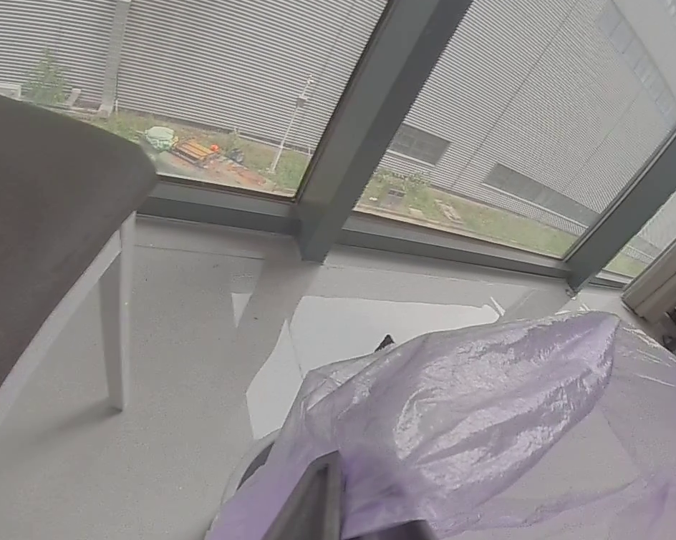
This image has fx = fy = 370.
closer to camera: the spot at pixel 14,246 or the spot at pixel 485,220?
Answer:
spot at pixel 14,246
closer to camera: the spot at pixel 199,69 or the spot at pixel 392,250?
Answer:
spot at pixel 199,69
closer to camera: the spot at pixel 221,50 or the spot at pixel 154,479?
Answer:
spot at pixel 154,479
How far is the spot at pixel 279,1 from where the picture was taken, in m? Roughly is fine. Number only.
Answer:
0.59
